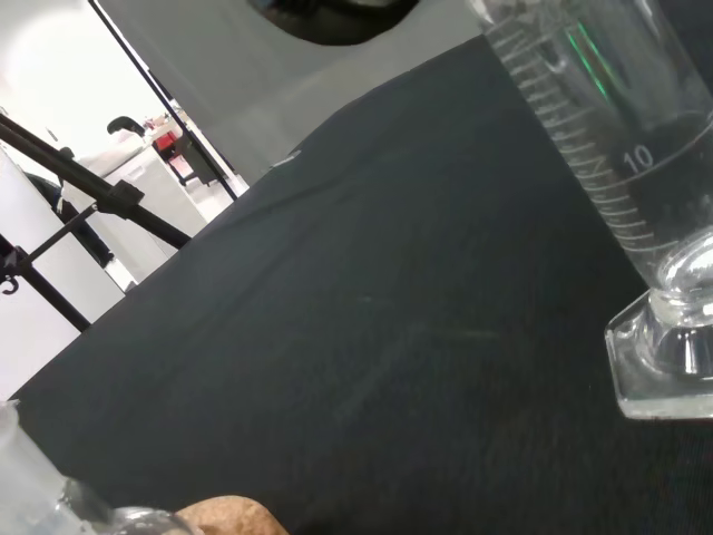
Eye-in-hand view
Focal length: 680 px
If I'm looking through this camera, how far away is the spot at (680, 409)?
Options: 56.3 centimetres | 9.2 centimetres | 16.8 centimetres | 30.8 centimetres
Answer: 16.8 centimetres
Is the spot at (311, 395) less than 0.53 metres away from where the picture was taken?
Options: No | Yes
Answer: Yes
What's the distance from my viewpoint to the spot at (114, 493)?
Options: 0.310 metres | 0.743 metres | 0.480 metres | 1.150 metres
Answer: 0.310 metres
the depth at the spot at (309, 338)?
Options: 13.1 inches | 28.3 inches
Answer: 13.1 inches
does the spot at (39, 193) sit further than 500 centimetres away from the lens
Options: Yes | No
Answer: No
